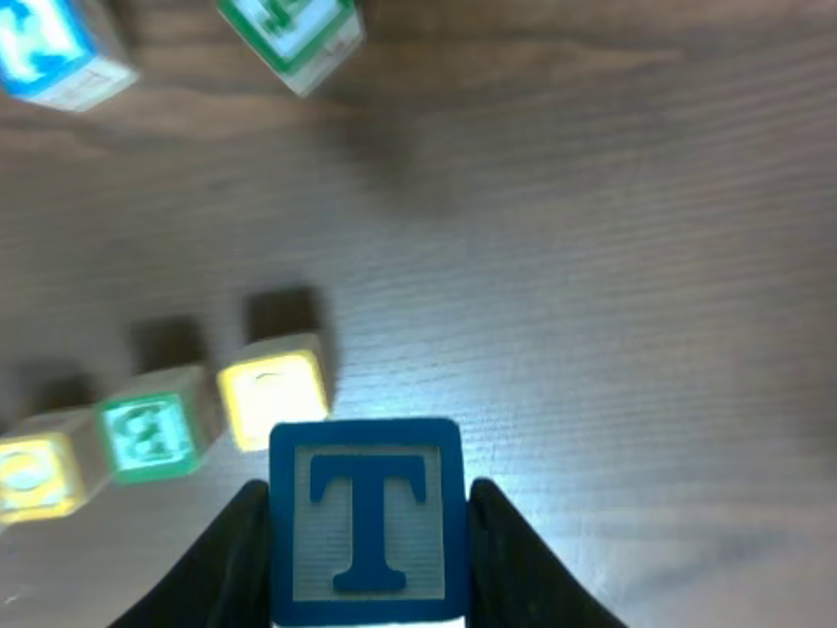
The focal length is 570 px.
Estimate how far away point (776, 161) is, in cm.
18.5
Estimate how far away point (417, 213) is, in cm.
19.9
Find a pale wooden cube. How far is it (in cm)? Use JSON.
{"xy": [42, 470], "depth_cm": 19.6}
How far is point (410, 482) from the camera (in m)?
0.08
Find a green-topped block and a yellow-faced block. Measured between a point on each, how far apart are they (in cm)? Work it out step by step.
Green-topped block: pixel (163, 421), depth ≈ 18.9 cm
Yellow-faced block: pixel (274, 381), depth ≈ 18.6 cm
Gap across the image ≈ 4.0 cm
Depth gap = 18.9 − 18.6 = 0.3 cm
Total distance = √(gap across the image² + depth gap²) = √(4.0² + 0.3²) = 4.0 cm
